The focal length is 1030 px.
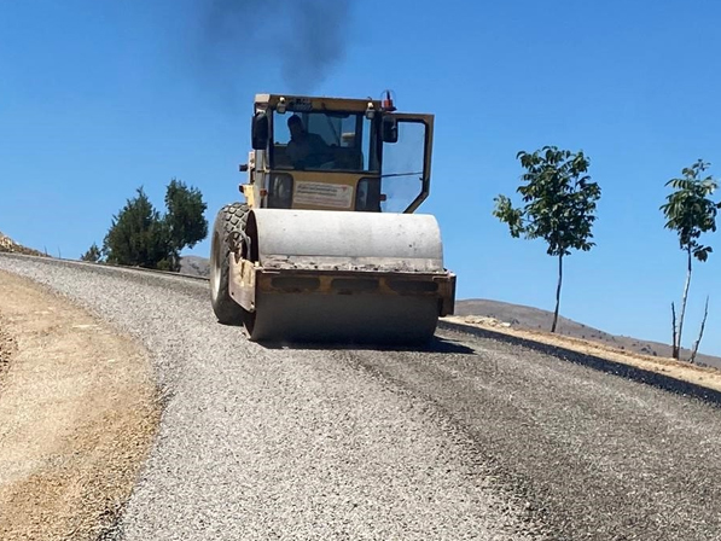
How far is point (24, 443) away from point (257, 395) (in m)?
2.23

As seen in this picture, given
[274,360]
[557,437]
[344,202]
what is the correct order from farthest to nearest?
[344,202], [274,360], [557,437]

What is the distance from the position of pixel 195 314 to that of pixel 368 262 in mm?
3547

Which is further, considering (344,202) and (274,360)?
(344,202)

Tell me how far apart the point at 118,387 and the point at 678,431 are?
552cm

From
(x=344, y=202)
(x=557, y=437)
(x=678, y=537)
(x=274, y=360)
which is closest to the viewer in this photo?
(x=678, y=537)

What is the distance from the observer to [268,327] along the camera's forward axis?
11.7m

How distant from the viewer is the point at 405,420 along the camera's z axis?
8.60m

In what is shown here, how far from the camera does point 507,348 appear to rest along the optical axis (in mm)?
13557

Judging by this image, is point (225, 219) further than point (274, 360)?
Yes

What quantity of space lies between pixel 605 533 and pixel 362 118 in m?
8.31

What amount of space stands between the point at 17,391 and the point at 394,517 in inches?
247

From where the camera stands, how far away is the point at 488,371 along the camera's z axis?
1093 cm

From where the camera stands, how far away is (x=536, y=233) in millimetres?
26810

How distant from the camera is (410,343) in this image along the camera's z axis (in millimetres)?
12246

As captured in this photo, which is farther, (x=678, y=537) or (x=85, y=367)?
(x=85, y=367)

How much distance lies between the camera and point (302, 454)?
7.86m

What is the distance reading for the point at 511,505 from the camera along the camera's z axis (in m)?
6.80

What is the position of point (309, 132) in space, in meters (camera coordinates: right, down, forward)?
(-0.67, -1.82, 13.56)

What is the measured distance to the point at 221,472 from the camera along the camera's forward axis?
24.8 feet

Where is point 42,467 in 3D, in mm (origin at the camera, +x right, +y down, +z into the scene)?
(-2678, 1665, 8625)

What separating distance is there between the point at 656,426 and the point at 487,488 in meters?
2.57

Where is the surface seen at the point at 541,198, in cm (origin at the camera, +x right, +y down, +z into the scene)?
(463, -184, 2658)
